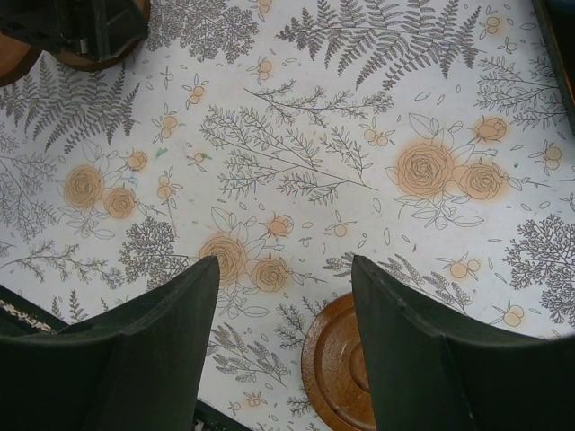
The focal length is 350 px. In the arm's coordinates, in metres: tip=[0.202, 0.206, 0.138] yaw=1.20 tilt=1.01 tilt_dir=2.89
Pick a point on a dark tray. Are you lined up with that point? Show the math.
Dark tray: at (555, 22)
Where the gripper would land if lowered vertically: (318, 264)
Error right in the image ≈ 0.163 m
Error up in the image ≈ 0.159 m
Image right, in the arm's axes = (cos(yaw), sin(yaw)) = (cos(1.20), sin(1.20)) = (0.362, 0.932)
Image up, in the arm's axes = (-sin(yaw), cos(yaw)) = (-0.932, 0.362)
Move = error right · image right + error up · image up = 0.163 · (0.362, 0.932) + 0.159 · (-0.932, 0.362) = (-0.089, 0.209) m
Target = tip + move = (0.202, 0.206) + (-0.089, 0.209) = (0.113, 0.415) m
Length of the move = √((-0.089)² + 0.209²) = 0.227 m
Lined up (within 0.02 m)? 0.227 ≥ 0.02, so no
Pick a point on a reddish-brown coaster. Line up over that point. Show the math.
Reddish-brown coaster: at (334, 374)
Where the gripper would land if lowered vertically: (318, 264)
Error right in the image ≈ 0.011 m
Error up in the image ≈ -0.079 m
Image right, in the arm's axes = (cos(yaw), sin(yaw)) = (cos(1.20), sin(1.20)) = (0.362, 0.932)
Image up, in the arm's axes = (-sin(yaw), cos(yaw)) = (-0.932, 0.362)
Move = error right · image right + error up · image up = 0.011 · (0.362, 0.932) + (-0.079) · (-0.932, 0.362) = (0.078, -0.018) m
Target = tip + move = (0.202, 0.206) + (0.078, -0.018) = (0.280, 0.188) m
Length of the move = √(0.078² + (-0.018)²) = 0.080 m
Already lined up (within 0.02 m)? 0.080 ≥ 0.02, so no
